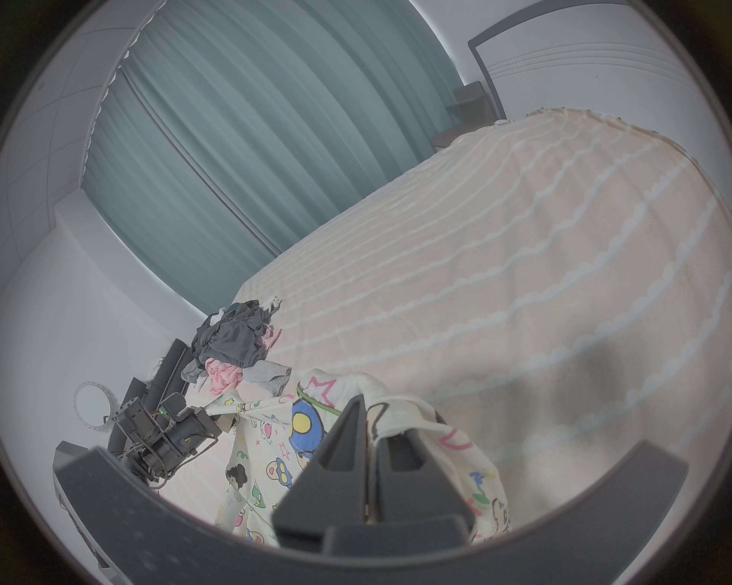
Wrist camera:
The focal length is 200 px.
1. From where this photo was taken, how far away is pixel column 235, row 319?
Roughly 0.586 m from the viewpoint.
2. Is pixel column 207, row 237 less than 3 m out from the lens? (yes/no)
yes
